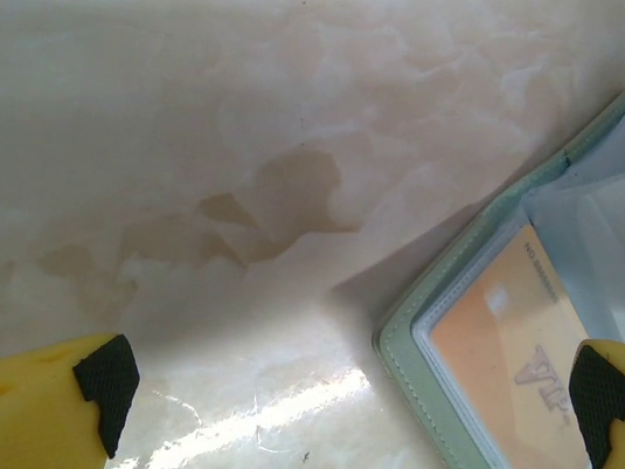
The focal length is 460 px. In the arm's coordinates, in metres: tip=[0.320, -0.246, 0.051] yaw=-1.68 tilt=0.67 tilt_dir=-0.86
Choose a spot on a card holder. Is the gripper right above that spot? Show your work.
Card holder: pixel (443, 358)
Going straight down, the gripper lands at: (286, 318)
Error right in the image ≈ 0.043 m
Error up in the image ≈ -0.013 m
Image right, in the arm's axes = (cos(yaw), sin(yaw)) = (cos(-1.68), sin(-1.68)) = (-0.109, -0.994)
Image up, in the arm's axes = (-sin(yaw), cos(yaw)) = (0.994, -0.109)
Move = error right * image right + error up * image up = 0.043 * (-0.109, -0.994) + (-0.013) * (0.994, -0.109) = (-0.018, -0.041) m
New position = tip + move = (0.320, -0.246) + (-0.018, -0.041) = (0.302, -0.287) m
Distance to move = sqrt((-0.018)^2 + (-0.041)^2) = 0.045 m
Lined up (within 0.02 m)? 0.045 >= 0.02, so no
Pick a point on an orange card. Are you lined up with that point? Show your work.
Orange card: pixel (507, 346)
Going straight down, the gripper lands at: (286, 318)
Error right in the image ≈ 0.069 m
Error up in the image ≈ -0.014 m
Image right, in the arm's axes = (cos(yaw), sin(yaw)) = (cos(-1.68), sin(-1.68)) = (-0.109, -0.994)
Image up, in the arm's axes = (-sin(yaw), cos(yaw)) = (0.994, -0.109)
Move = error right * image right + error up * image up = 0.069 * (-0.109, -0.994) + (-0.014) * (0.994, -0.109) = (-0.021, -0.067) m
New position = tip + move = (0.320, -0.246) + (-0.021, -0.067) = (0.299, -0.313) m
Distance to move = sqrt((-0.021)^2 + (-0.067)^2) = 0.070 m
Lined up (within 0.02 m)? 0.070 >= 0.02, so no
